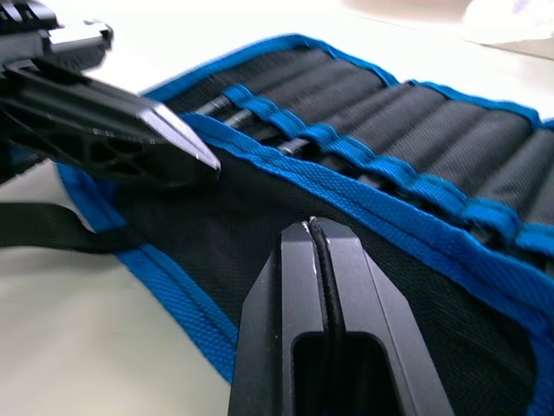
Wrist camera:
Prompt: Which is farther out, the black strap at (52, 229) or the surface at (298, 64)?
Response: the surface at (298, 64)

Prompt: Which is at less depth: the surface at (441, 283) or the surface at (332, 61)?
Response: the surface at (441, 283)

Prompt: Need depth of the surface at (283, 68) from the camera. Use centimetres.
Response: around 19.7 cm

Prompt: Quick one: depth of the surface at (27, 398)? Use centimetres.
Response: around 9.5 cm

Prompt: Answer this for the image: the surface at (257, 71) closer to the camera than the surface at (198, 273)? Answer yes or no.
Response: no

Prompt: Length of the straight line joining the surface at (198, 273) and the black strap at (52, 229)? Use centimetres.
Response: around 6.4 cm

